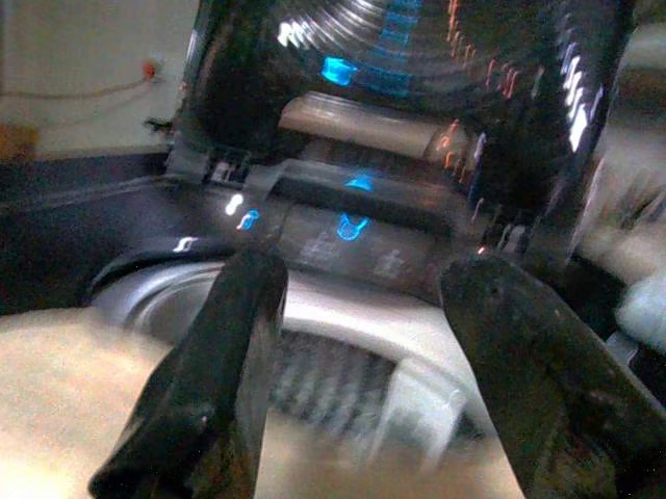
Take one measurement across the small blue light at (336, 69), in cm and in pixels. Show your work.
Physical span ~ 3.8 cm
Endpoints: (323, 63), (351, 77)
Span in pixels = sqrt((351 - 323)**2 + (77 - 63)**2) = 31 px
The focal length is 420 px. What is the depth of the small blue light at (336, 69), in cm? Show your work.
Distance = focal length * physical span / span in pixels = 420 * 3.8 / 31 = 51.5 cm
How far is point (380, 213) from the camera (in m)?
0.546
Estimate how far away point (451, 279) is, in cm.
9.9
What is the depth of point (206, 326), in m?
0.067
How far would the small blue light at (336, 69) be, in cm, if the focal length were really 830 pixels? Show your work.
Distance = focal length * physical span / span in pixels = 830 * 3.8 / 31 = 101.7 cm
